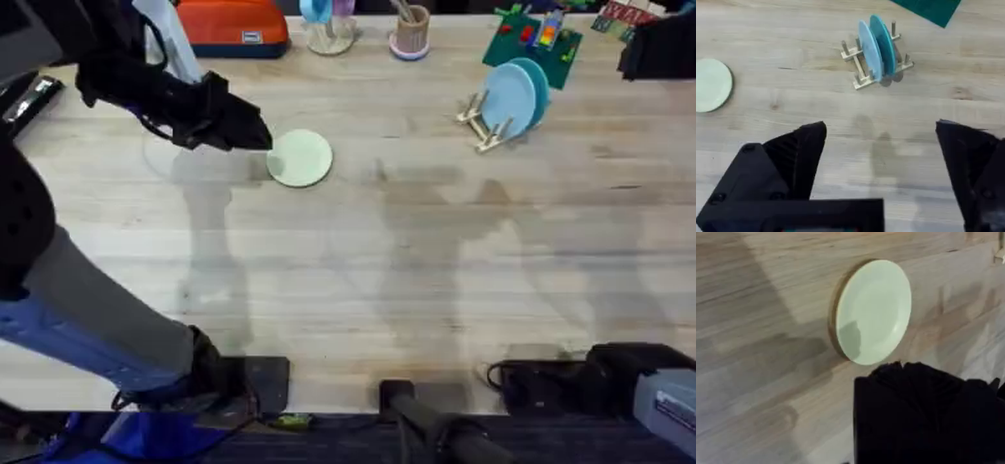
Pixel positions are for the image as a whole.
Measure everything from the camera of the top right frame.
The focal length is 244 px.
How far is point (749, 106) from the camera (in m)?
0.50
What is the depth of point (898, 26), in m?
0.52
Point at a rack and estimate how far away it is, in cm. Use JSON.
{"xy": [865, 81], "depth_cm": 48.7}
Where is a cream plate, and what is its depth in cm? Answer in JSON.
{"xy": [705, 84], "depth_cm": 51.1}
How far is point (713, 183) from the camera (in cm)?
48.1
